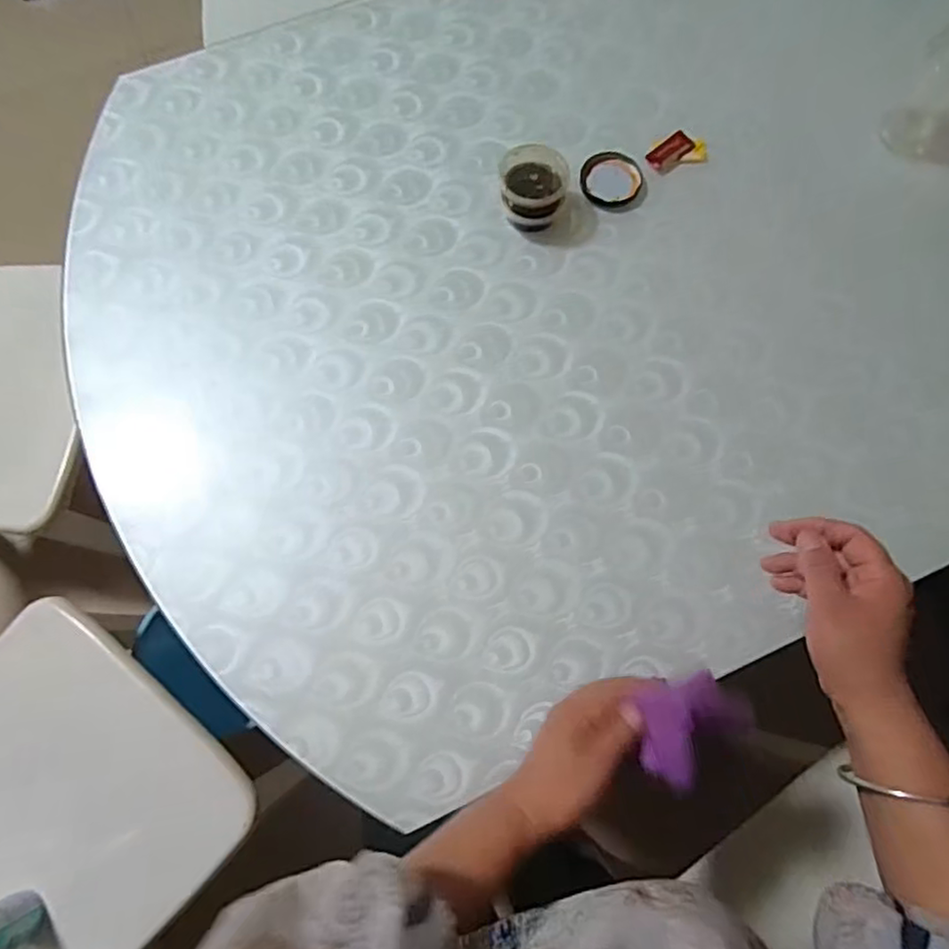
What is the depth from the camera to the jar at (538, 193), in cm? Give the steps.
Edge pixels: (533, 143), (533, 231)
Actual size parallel to the image plane: about 9.0 cm
Size in pixels = 231 - 143 = 88 px
Focal length: about 630 px
Distance = focal length * actual size / size in pixels = 630 * 9.0 / 88 = 64.4 cm
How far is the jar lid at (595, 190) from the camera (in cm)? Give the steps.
Edge pixels: (579, 181), (644, 181)
Actual size parallel to the image plane: about 7.1 cm
Size in pixels = 644 - 579 = 65 px
Distance = focal length * actual size / size in pixels = 630 * 7.1 / 65 = 68.8 cm
